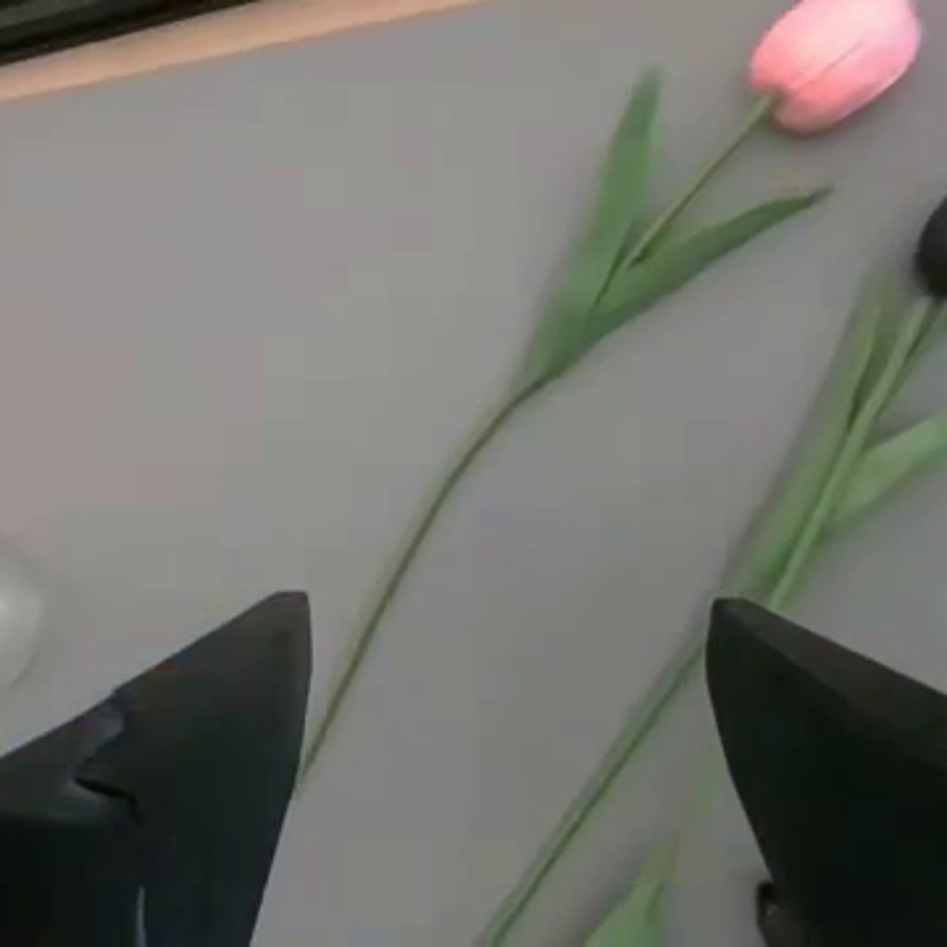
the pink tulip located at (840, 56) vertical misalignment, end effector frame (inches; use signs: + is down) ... -3.3
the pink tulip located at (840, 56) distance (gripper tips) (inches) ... 9.0
